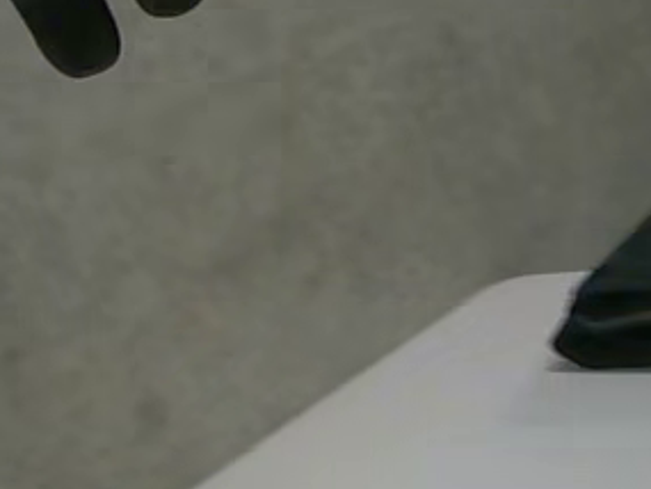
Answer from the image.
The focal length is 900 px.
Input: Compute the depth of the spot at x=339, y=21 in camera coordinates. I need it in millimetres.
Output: 902 mm
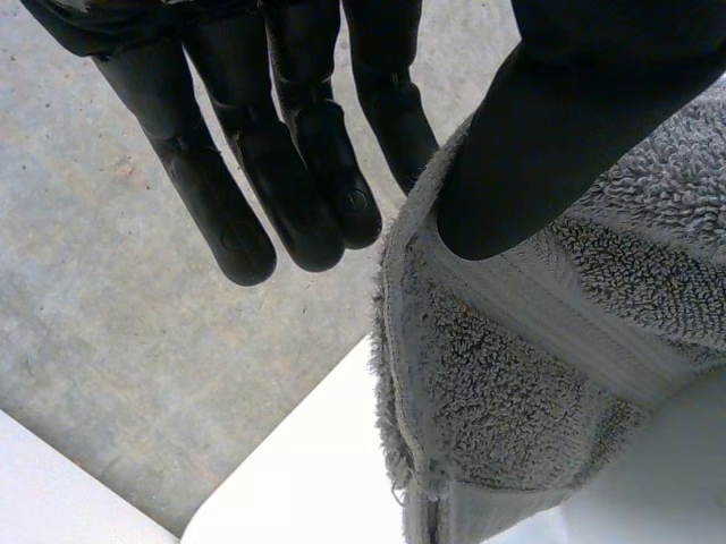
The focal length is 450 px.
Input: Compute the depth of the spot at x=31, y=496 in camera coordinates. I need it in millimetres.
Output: 491 mm
